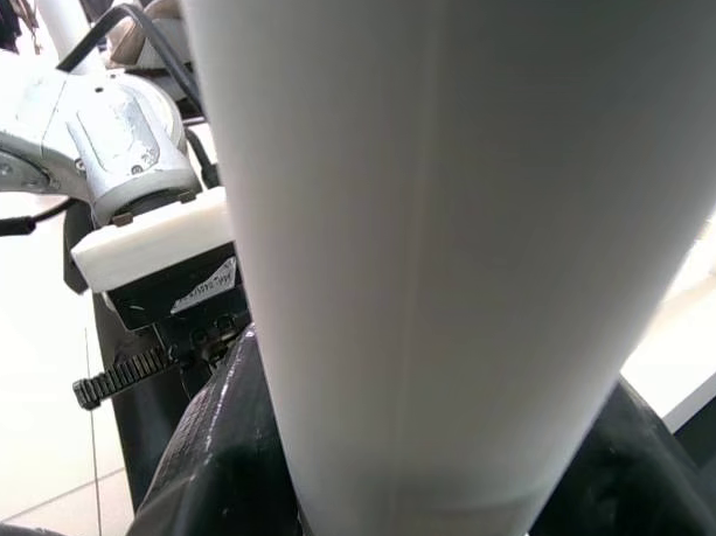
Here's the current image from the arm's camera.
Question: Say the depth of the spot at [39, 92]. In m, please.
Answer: ~0.196 meters.

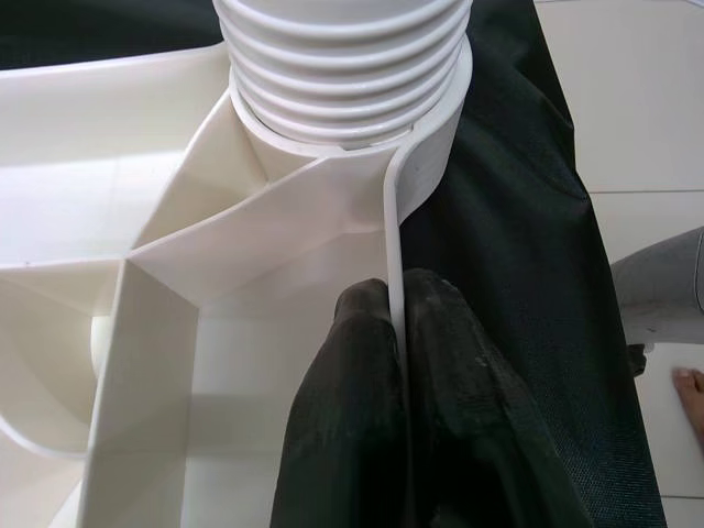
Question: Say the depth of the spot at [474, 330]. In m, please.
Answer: ~0.070 meters.

